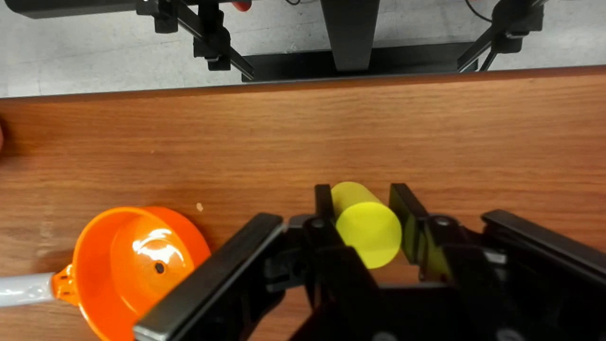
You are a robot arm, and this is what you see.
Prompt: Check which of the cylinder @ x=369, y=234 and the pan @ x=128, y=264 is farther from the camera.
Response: The pan

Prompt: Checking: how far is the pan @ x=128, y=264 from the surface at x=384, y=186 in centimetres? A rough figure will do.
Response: 17cm

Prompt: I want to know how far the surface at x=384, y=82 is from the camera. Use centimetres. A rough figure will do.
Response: 21cm

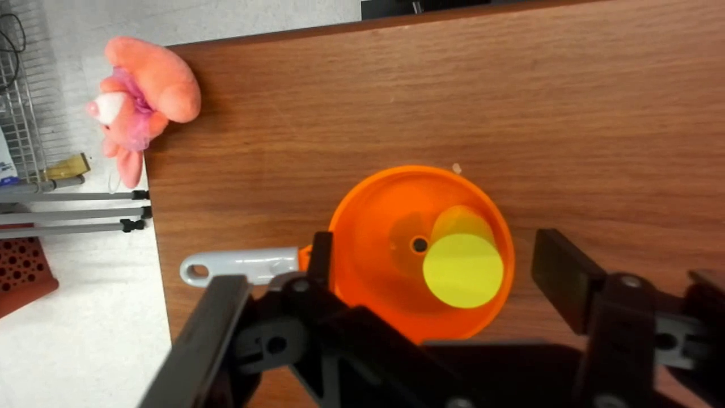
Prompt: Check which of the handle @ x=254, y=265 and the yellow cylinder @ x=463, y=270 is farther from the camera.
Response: The handle

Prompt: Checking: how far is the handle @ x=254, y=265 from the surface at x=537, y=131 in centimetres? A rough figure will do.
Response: 16cm

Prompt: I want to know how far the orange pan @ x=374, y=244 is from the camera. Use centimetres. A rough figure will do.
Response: 23cm

